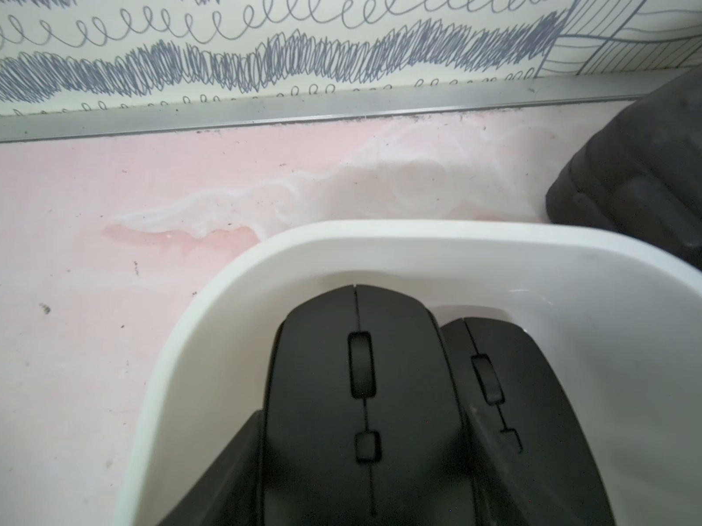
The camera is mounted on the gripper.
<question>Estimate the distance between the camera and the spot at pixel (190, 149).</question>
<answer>roughly 188 mm</answer>
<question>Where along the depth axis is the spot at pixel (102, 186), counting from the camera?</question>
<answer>roughly 184 mm</answer>
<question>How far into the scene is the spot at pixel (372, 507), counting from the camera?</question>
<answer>roughly 68 mm</answer>
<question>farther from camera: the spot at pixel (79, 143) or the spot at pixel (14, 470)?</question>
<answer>the spot at pixel (79, 143)</answer>
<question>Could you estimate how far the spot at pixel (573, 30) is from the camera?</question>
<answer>roughly 173 mm</answer>
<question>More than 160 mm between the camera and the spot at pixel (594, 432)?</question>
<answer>no</answer>
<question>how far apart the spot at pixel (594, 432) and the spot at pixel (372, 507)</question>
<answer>roughly 101 mm</answer>
